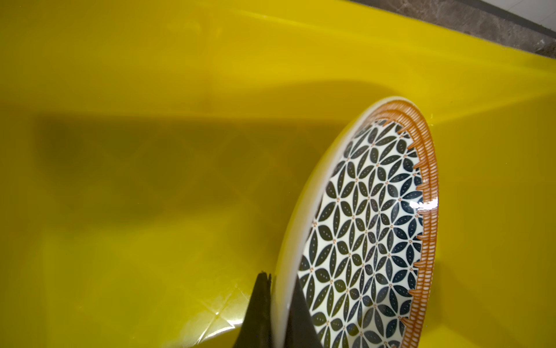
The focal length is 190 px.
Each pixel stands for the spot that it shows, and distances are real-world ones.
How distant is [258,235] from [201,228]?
4.1 centimetres

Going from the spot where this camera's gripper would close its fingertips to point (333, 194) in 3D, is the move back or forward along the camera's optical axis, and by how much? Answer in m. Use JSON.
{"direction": "forward", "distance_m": 0.037}

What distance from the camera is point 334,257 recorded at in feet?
0.462

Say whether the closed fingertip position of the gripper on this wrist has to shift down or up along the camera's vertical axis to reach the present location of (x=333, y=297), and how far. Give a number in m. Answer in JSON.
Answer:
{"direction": "down", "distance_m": 0.034}

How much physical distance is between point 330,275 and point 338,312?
3.3cm

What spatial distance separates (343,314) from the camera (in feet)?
0.499

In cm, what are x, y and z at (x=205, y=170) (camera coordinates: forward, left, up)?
(13.6, 4.9, 0.2)

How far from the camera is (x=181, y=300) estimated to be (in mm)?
131

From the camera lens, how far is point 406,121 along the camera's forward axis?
140 mm

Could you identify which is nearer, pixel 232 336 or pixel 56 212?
pixel 56 212

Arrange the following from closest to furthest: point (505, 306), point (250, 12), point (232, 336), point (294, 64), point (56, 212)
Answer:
point (250, 12), point (294, 64), point (56, 212), point (232, 336), point (505, 306)

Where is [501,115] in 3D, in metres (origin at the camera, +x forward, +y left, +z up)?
(0.167, -0.195, 0.047)

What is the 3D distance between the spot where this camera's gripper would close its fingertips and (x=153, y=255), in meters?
0.084

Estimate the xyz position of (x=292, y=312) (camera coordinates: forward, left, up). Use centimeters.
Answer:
(6.7, -0.6, -4.5)

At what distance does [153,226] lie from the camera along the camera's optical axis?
0.126 m

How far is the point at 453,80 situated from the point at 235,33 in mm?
131

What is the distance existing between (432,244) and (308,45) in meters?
0.209

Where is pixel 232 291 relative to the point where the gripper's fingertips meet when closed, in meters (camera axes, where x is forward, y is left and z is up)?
(0.048, 0.030, -0.029)

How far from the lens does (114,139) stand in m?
0.119

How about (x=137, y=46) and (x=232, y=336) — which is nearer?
(x=137, y=46)

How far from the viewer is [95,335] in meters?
0.115

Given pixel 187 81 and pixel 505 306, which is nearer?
pixel 187 81

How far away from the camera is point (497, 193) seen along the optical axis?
174 millimetres

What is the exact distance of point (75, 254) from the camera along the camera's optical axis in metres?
0.112

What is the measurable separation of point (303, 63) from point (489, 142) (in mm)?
203

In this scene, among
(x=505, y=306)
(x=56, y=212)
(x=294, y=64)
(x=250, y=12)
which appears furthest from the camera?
(x=505, y=306)

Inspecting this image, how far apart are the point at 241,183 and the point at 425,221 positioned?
0.176m
